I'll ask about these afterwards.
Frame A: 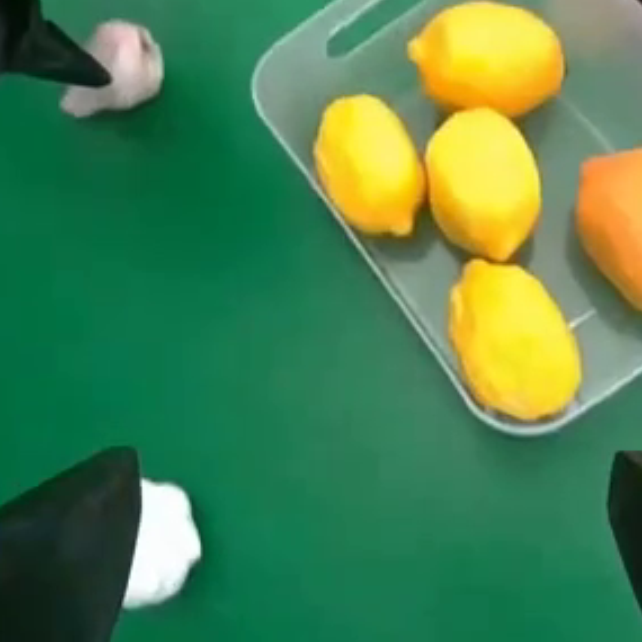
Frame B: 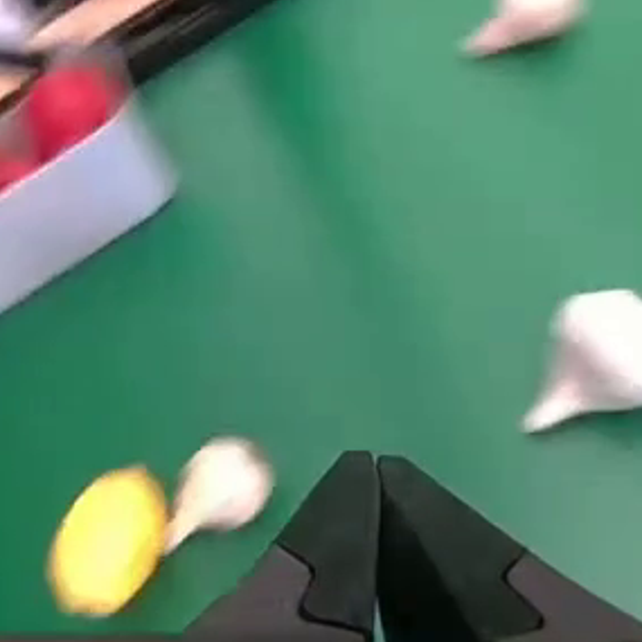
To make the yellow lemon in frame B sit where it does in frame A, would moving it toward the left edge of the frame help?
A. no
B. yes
A.

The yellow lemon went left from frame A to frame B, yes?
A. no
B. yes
B.

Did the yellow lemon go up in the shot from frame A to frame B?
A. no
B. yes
A.

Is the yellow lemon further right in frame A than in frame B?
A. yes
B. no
A.

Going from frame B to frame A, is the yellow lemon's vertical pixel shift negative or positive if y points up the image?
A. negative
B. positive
B.

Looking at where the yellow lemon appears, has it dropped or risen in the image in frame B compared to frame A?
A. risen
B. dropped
B.

